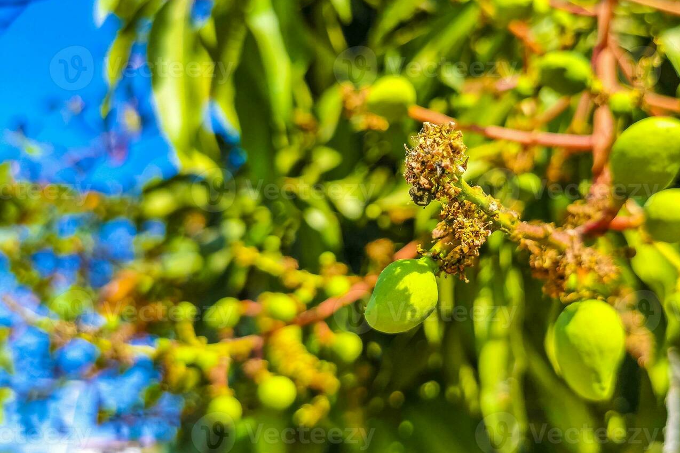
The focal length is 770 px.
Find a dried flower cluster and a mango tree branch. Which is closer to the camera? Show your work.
Dried flower cluster: pixel (571, 269), depth ~ 22.9 cm
Mango tree branch: pixel (506, 132), depth ~ 29.6 cm
Compare the depths: 22.9 < 29.6
Closer: dried flower cluster
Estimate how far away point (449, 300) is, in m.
0.41
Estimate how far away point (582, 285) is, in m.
0.24
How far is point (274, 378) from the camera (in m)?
0.35
